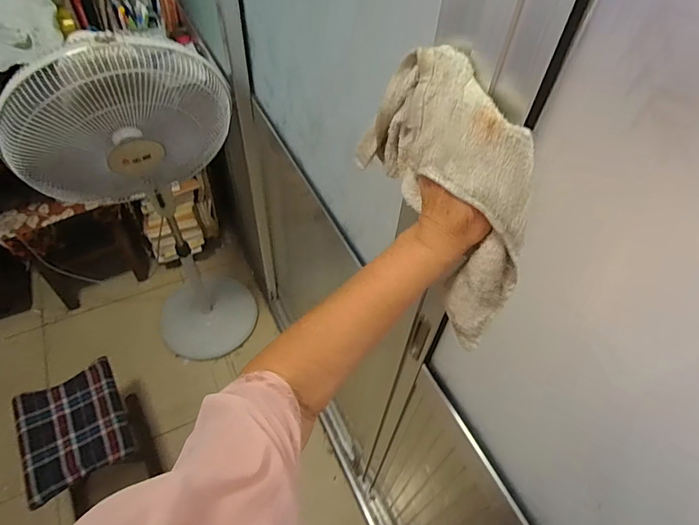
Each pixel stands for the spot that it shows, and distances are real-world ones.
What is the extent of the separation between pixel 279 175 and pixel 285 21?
0.584 m

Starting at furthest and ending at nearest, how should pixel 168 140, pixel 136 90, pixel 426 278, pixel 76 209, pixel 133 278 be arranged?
pixel 133 278 → pixel 76 209 → pixel 168 140 → pixel 136 90 → pixel 426 278

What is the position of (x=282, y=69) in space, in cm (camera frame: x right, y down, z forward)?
(-13.2, -37.4, 85.6)

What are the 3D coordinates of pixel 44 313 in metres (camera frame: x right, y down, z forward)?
(-1.205, 0.203, 1.687)

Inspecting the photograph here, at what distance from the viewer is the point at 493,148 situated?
34.9 cm

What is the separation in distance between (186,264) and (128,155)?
100.5 centimetres

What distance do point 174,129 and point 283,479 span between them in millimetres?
783

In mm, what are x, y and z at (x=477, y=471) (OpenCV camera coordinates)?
(185, 305, 658)

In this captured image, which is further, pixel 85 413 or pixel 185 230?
pixel 185 230

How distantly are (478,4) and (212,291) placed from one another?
4.970 feet

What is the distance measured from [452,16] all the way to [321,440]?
1.358 metres

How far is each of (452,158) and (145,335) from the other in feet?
5.084

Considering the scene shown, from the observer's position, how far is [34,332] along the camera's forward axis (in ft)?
5.340

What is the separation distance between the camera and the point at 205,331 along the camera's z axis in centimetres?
167.1

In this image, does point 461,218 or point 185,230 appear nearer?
point 461,218

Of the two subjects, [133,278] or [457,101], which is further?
[133,278]

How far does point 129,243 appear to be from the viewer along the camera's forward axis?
1.671 m

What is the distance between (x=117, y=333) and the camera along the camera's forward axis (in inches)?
64.90

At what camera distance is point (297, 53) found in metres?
0.765

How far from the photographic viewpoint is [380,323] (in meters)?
0.413

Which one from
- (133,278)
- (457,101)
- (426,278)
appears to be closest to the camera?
(457,101)

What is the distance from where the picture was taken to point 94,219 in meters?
1.465

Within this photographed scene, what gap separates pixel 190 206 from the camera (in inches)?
65.66
